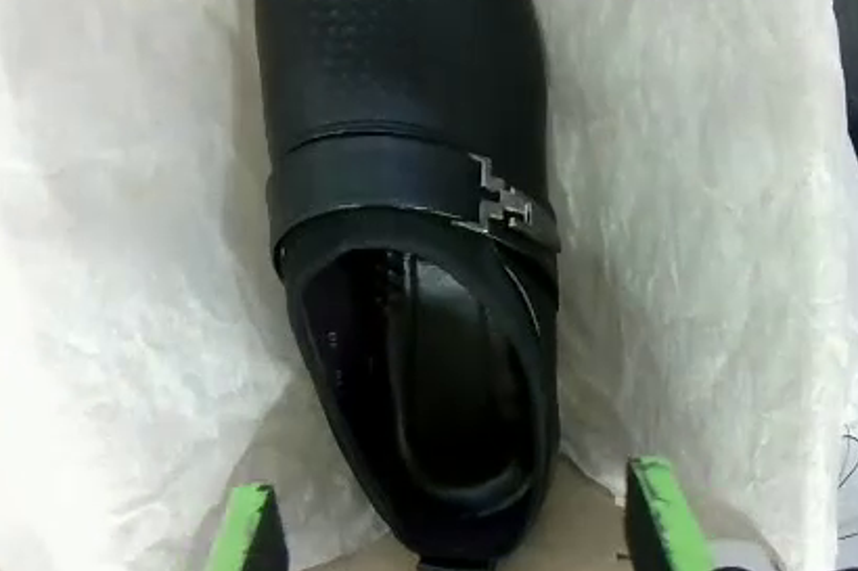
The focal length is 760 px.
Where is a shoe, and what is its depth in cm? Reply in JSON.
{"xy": [398, 28], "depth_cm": 21.0}
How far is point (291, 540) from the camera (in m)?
0.243
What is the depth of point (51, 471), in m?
0.203
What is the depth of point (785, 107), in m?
0.157
